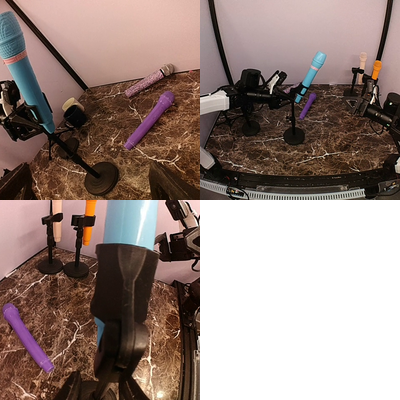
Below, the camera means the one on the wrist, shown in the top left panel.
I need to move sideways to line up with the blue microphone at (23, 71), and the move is 3.9 in left.
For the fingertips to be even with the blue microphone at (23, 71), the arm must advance 5.0 in.
